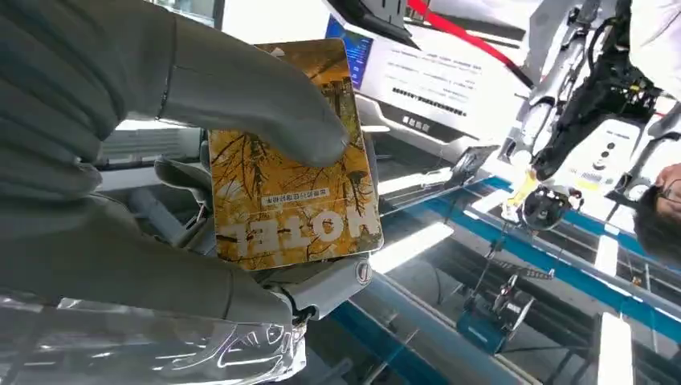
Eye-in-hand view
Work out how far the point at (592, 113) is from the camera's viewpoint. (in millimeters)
approx. 1592 mm
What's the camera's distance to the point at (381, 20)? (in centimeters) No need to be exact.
approx. 114 cm
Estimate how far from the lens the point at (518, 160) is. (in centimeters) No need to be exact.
approx. 172 cm
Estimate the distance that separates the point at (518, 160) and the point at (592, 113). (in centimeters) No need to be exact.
approx. 37 cm
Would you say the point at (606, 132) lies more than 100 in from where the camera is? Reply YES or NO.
NO
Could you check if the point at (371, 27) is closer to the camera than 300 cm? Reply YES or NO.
YES
